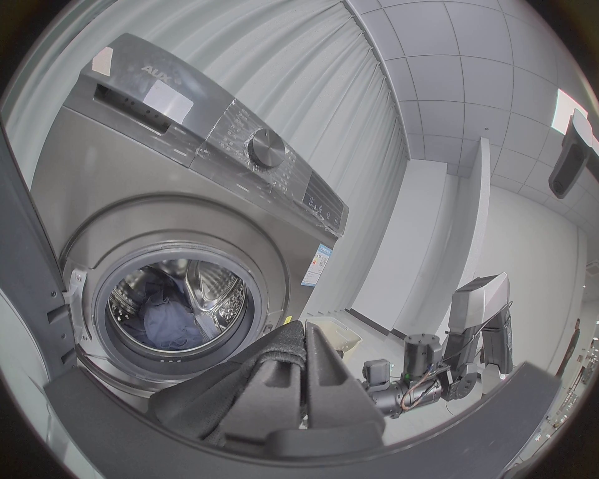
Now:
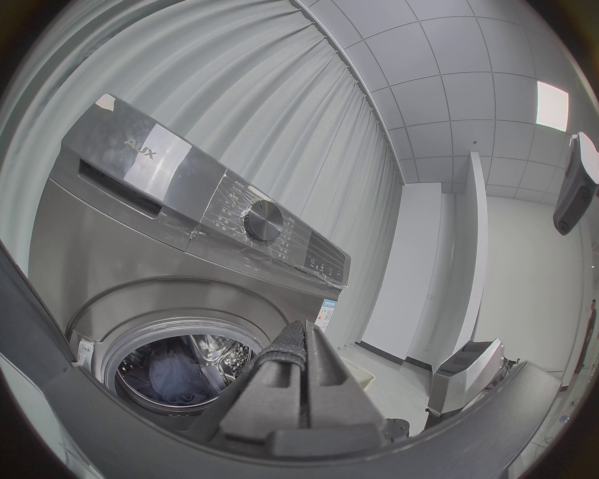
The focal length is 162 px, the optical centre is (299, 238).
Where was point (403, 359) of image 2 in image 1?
[389, 330]
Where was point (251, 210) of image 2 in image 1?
[255, 136]
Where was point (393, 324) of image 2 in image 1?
[383, 295]
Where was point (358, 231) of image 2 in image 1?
[358, 199]
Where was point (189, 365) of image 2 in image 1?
[184, 313]
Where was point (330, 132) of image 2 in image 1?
[338, 94]
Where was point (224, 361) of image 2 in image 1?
[218, 312]
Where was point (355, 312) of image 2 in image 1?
[347, 279]
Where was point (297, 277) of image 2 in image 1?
[295, 213]
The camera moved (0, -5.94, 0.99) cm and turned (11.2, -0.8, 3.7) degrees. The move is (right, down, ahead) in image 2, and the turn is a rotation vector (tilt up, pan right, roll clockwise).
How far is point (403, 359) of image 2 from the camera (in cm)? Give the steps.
Match in image 1: (389, 330)
Lens distortion: too large to triangulate
Depth ≈ 161.2 cm
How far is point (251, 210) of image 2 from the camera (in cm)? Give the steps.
Match in image 1: (255, 136)
Lens distortion: too large to triangulate
Depth ≈ 21.3 cm
